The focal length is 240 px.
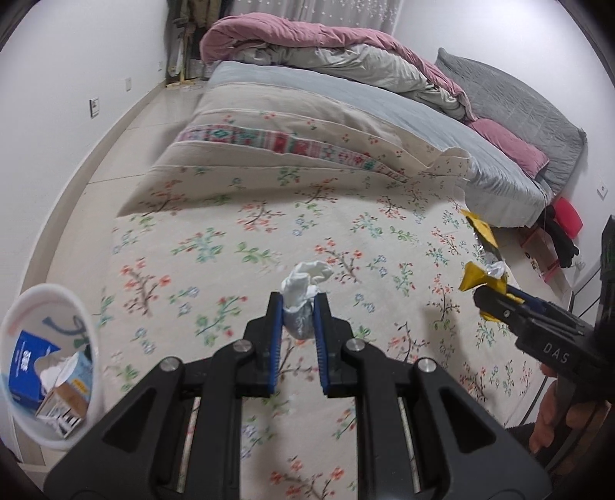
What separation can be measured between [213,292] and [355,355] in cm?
15.7

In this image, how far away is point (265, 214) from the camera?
0.901 feet

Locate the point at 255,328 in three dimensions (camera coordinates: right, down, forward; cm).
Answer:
(-1.6, 3.3, 8.5)

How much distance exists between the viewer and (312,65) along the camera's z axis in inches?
32.23

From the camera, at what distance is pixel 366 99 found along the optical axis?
0.51m

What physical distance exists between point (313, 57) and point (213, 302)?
104.4 centimetres

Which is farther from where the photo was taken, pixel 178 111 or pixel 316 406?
pixel 178 111

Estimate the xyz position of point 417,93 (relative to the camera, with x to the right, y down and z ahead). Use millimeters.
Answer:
(708, -878, 1067)

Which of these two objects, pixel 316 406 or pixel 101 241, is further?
pixel 101 241

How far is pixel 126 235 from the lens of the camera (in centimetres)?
20.7

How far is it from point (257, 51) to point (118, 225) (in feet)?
2.86

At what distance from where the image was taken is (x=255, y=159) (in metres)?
0.25

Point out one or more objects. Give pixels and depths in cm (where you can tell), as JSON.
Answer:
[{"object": "floral bedspread", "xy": [231, 231], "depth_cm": 24.6}, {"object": "white bin", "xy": [87, 327]}, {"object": "crumpled white tissue", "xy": [304, 287], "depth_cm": 11.9}]

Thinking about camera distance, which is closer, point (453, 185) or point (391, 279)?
point (391, 279)

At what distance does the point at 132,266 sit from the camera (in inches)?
7.38

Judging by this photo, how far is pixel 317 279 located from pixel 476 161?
1.930 ft

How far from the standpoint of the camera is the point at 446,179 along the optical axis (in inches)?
15.94

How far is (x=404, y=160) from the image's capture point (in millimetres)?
327
